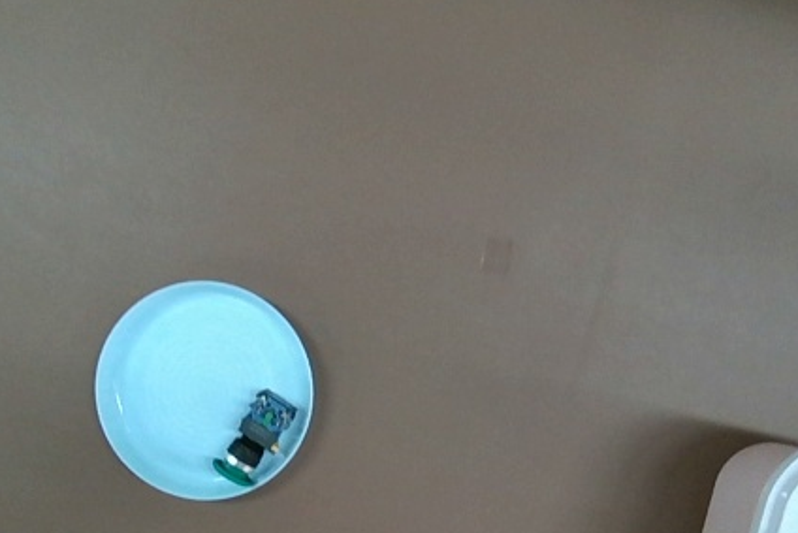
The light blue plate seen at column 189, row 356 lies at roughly 25 inches from the camera.
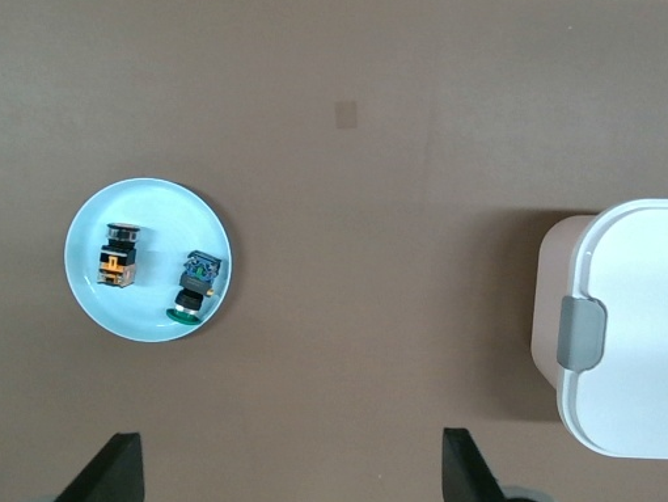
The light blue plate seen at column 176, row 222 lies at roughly 23 inches from the camera.
